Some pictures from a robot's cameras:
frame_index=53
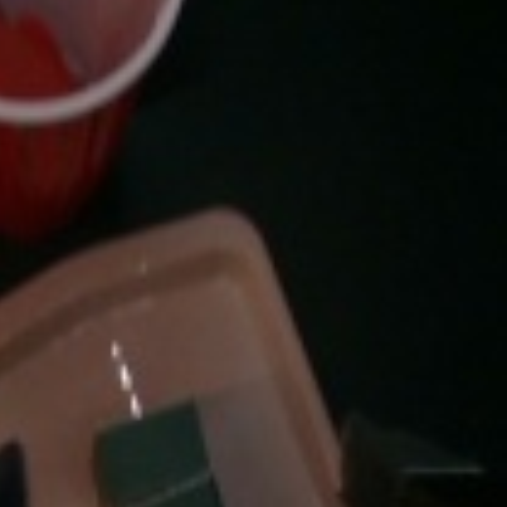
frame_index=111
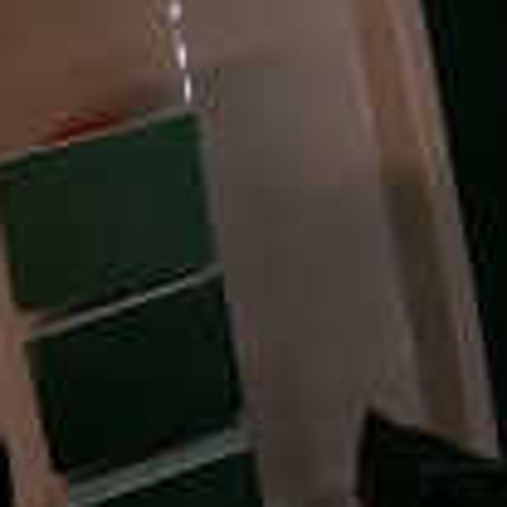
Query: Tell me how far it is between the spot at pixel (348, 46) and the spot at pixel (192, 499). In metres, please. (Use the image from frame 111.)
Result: Approx. 0.093 m.
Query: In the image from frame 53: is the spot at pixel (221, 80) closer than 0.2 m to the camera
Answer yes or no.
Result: No.
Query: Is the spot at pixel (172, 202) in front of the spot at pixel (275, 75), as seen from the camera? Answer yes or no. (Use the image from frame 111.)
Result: Yes.
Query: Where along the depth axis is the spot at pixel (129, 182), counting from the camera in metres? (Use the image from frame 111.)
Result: Approx. 0.140 m.
